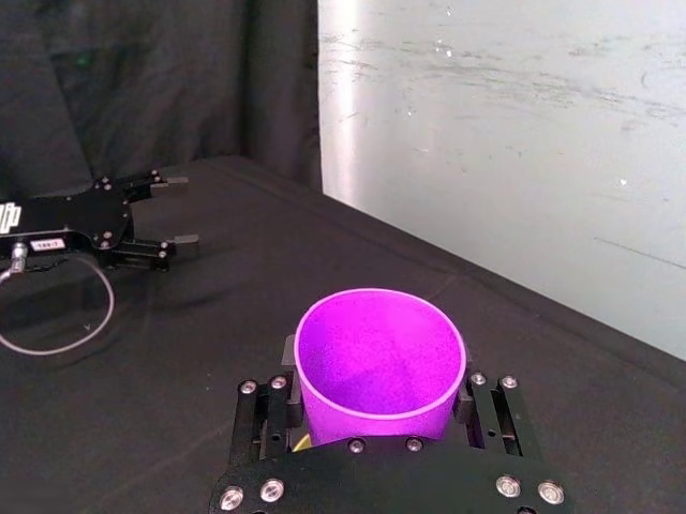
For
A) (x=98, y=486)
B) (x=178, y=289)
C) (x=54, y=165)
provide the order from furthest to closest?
(x=54, y=165)
(x=178, y=289)
(x=98, y=486)

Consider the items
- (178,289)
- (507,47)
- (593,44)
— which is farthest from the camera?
(507,47)

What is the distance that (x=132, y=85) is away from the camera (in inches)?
27.11

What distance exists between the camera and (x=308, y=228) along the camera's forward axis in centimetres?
55.7

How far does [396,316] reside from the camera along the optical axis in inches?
7.21

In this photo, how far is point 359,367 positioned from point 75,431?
23.1 cm

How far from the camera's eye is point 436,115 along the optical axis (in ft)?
2.541

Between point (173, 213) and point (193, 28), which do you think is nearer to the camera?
point (173, 213)

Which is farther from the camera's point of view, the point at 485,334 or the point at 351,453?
the point at 485,334

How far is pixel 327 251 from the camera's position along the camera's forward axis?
0.506 meters

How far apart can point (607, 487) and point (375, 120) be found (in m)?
0.795

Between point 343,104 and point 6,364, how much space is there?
0.816 m

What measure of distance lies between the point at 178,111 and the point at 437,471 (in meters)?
0.789

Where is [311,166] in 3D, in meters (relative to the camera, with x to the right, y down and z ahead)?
(-0.080, -0.216, 0.936)

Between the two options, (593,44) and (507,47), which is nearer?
(593,44)

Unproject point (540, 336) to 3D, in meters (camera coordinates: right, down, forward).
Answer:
(0.170, 0.064, 0.368)

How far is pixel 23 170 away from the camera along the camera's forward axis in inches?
25.65

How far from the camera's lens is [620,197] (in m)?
0.575

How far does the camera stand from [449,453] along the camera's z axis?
0.399 ft

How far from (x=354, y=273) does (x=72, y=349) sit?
273mm

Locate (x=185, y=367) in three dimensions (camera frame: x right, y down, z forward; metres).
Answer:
(-0.132, 0.085, 0.345)

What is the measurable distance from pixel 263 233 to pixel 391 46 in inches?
19.52

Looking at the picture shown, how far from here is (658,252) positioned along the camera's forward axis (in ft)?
1.840
